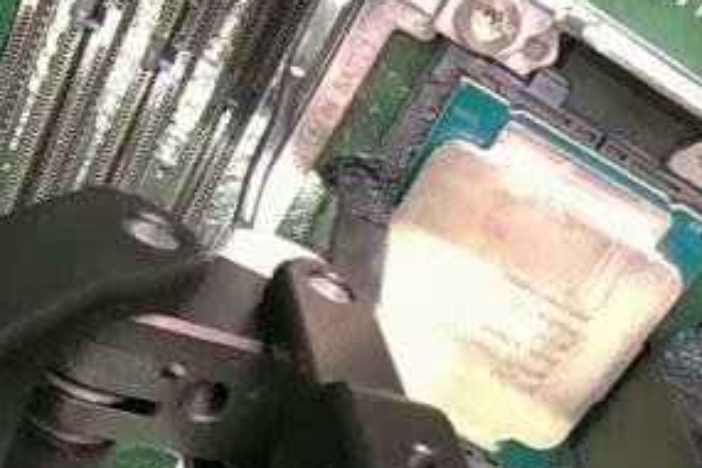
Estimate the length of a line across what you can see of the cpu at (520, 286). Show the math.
Real size: about 4.2 cm
Opposite edges: (392, 213), (635, 353)
Size in pixels = sqrt((635 - 392)^2 + (353 - 213)^2) = 280 px
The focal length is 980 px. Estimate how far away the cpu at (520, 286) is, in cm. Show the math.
Depth = focal length * real size / size in pixels = 980 * 4.2 / 280 = 14.7 cm
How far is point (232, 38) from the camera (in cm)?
13.2
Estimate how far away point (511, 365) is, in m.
0.15
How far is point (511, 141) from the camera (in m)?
0.13
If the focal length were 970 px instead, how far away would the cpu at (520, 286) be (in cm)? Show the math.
Depth = focal length * real size / size in pixels = 970 * 4.2 / 280 = 14.6 cm
